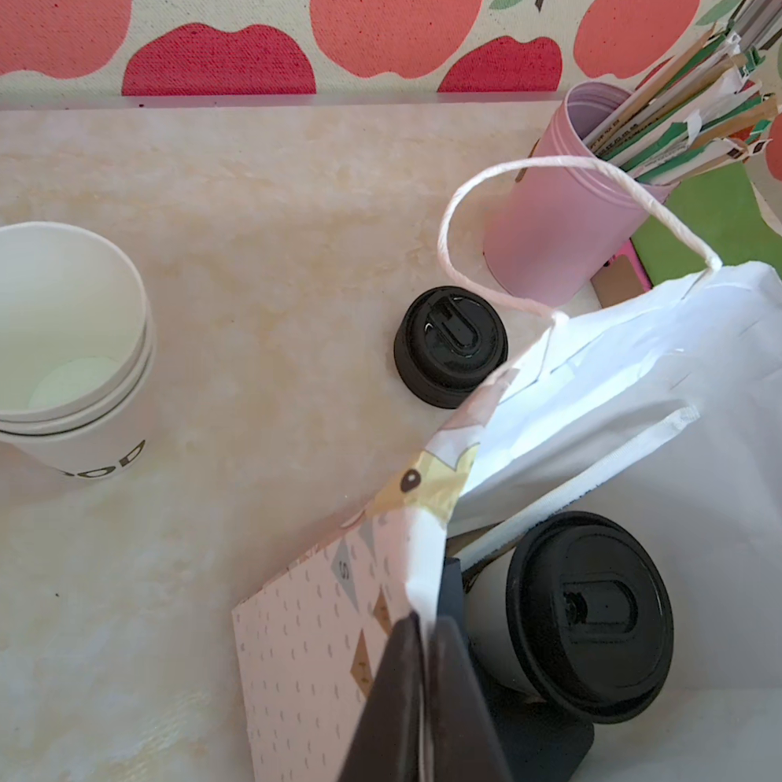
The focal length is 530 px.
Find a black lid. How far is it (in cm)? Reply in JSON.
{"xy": [449, 341], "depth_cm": 40.7}
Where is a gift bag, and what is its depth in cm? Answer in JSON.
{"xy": [732, 391], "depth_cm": 21.2}
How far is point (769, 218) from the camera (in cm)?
71.4
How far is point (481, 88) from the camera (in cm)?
66.5
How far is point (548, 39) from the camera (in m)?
0.65
